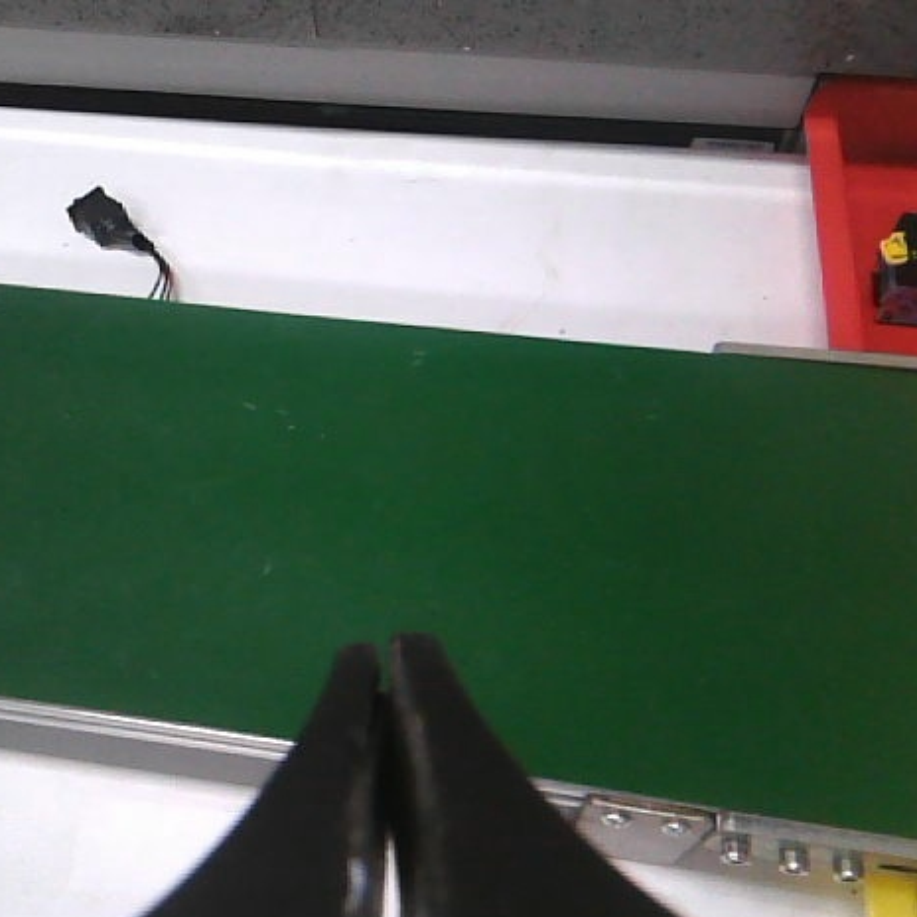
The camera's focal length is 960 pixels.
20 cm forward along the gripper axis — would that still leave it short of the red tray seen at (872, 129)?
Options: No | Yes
Yes
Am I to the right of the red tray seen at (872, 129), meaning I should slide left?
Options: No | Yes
No
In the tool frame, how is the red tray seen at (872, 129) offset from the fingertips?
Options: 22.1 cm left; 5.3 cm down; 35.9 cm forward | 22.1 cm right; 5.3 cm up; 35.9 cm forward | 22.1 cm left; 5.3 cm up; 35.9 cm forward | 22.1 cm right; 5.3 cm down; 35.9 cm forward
22.1 cm right; 5.3 cm up; 35.9 cm forward
